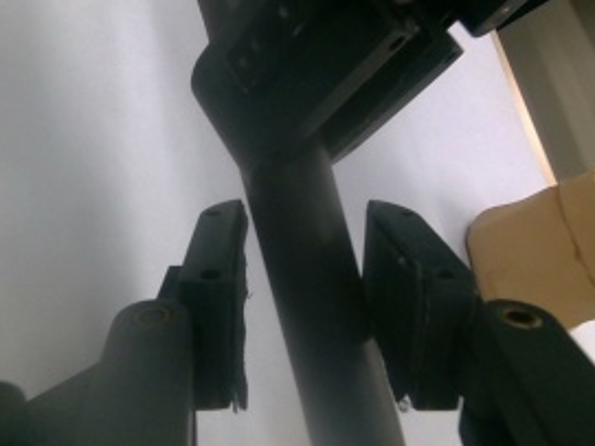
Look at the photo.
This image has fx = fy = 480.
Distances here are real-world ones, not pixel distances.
how far between the point at (352, 23) and the point at (530, 277)
Use a full sentence. Answer: Measured point to point, the point at (352, 23) and the point at (530, 277) are 23.8 cm apart.
What margin of depth does the point at (530, 277) have over the point at (47, 207)? Use a full sentence. Answer: The difference in camera distance, the point at (530, 277) minus the point at (47, 207), is 12.6 cm.
Quick one: depth of the point at (442, 67)? Use a full sentence. Answer: The estimated depth of the point at (442, 67) from the camera is 9.3 cm.
Tell me the distance from the viewpoint to the point at (367, 40). Tell me briefly. Answer: The scene depth at the point at (367, 40) is 6.8 cm.
Camera-to-point at (352, 23) range? Use a full sentence. Answer: From the lens, the point at (352, 23) is about 6.8 cm away.
Is the point at (356, 352) more distant from the camera than 13 cm? Reply YES or NO. Answer: NO
